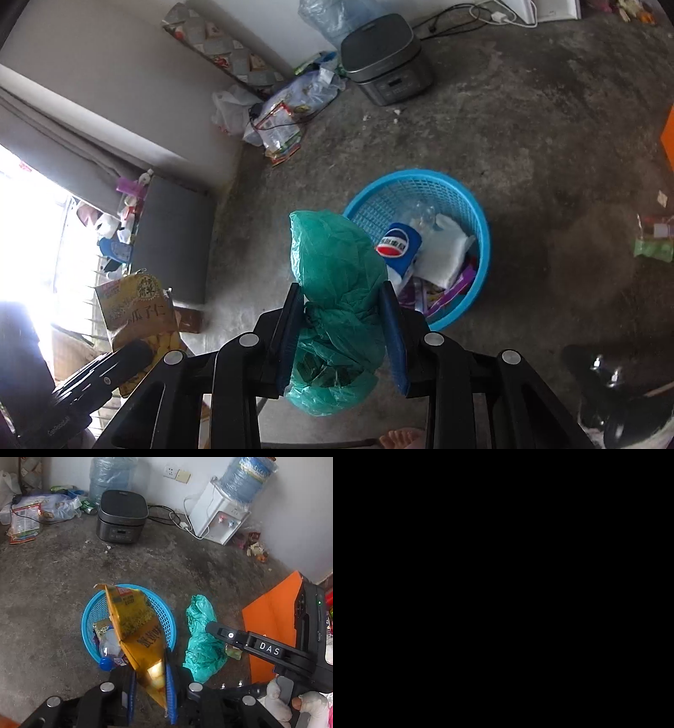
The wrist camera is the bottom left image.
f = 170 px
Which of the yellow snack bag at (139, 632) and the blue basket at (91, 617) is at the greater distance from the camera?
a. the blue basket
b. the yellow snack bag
a. the blue basket
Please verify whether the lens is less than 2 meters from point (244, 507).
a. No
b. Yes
b. Yes
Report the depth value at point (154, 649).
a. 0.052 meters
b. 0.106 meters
b. 0.106 meters
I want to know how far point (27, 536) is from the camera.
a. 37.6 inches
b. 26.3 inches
b. 26.3 inches
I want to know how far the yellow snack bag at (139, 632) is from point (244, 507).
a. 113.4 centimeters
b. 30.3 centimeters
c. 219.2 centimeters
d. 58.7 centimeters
a. 113.4 centimeters
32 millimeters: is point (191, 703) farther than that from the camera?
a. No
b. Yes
b. Yes
